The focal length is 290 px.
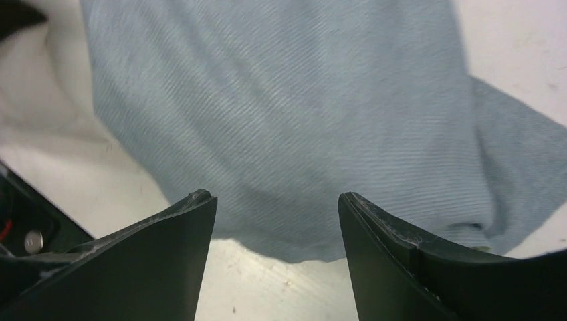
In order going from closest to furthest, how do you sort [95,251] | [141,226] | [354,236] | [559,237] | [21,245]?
1. [95,251]
2. [141,226]
3. [354,236]
4. [559,237]
5. [21,245]

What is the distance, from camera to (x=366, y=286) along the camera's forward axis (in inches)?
4.17

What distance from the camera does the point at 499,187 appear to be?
0.946 feet

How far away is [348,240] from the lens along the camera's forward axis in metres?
0.134

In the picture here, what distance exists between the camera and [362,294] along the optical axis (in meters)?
0.111

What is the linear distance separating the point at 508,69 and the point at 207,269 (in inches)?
16.16

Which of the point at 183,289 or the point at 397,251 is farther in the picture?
the point at 183,289

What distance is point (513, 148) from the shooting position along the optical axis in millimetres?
296

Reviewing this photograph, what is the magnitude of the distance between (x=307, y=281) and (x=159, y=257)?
0.265 metres

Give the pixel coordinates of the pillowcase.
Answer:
[281, 121]

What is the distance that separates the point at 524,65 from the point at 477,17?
75mm

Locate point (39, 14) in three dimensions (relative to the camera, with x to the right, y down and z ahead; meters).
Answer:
(-0.217, -0.131, 0.257)

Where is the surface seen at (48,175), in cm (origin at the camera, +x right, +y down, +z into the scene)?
(-34.4, 2.3, 42.4)

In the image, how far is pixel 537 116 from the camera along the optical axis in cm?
29.9

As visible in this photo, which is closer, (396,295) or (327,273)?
(396,295)

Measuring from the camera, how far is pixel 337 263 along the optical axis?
1.036 feet

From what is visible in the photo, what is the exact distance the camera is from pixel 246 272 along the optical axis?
0.336 meters

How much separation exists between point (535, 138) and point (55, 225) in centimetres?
59.6
